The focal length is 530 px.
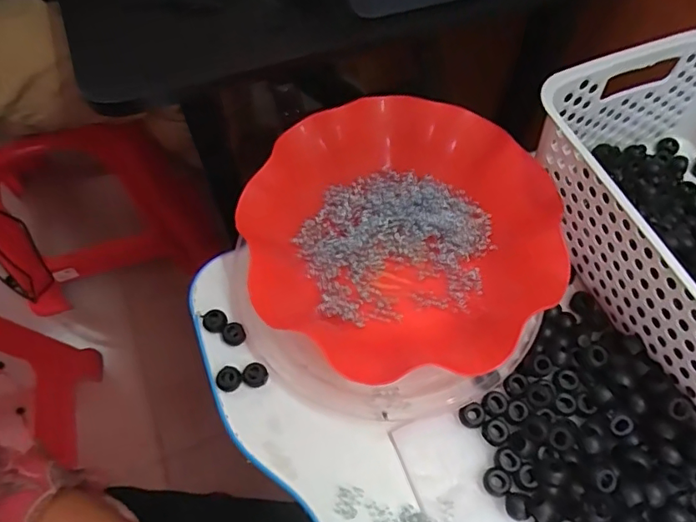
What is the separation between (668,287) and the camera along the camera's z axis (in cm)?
32.7

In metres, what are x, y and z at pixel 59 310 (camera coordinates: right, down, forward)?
(-0.614, 0.106, 1.138)

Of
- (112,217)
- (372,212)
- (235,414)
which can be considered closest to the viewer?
(235,414)

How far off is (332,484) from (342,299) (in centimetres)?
13.0

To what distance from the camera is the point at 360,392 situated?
388 millimetres

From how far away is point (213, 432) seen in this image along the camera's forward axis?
3.313 ft

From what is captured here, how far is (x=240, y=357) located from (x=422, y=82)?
14.01 inches

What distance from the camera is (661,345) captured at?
1.163 ft

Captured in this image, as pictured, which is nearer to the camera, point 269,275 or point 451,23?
point 269,275

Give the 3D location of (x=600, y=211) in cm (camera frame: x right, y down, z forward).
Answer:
(17.3, -3.4, 36.6)

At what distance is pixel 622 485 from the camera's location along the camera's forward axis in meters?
0.331

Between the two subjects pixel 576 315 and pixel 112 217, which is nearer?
pixel 576 315

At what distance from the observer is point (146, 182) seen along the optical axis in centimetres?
124.4

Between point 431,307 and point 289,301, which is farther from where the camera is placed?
point 431,307

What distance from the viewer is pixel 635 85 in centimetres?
42.3

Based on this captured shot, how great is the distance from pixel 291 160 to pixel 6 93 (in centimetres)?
46.1

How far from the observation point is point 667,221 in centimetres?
42.3

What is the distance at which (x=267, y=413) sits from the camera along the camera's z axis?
15.05 inches

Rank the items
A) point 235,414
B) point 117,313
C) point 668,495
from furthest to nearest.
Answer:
point 117,313 > point 235,414 > point 668,495

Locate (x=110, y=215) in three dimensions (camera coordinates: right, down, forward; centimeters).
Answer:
(-57.9, -11.1, 130.4)

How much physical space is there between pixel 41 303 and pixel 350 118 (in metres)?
0.974

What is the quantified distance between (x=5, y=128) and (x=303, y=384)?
0.568m

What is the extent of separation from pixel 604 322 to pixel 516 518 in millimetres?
160
